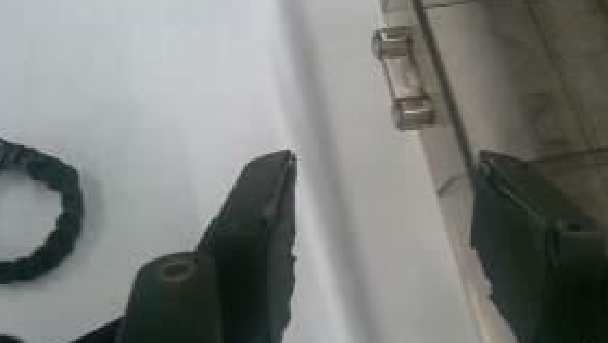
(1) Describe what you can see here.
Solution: The two dark jaws of a gripper reach in from the bottom over a white surface. A black ring with a braided look is partly in view on the left, and a see-through container with a small clear handle is on the right.
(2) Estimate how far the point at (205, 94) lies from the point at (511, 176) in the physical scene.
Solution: Approximately 168 mm.
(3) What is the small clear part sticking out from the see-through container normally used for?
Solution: Pulling it open.
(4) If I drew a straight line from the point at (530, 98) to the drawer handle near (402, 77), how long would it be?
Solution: Approximately 115 mm.
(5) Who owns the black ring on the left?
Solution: I can't tell who owns it from the photo.
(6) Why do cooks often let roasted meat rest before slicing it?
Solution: Resting helps the meat keep more of its juices when it is cut.
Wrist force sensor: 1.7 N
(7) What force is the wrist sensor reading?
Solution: 1.7 N.
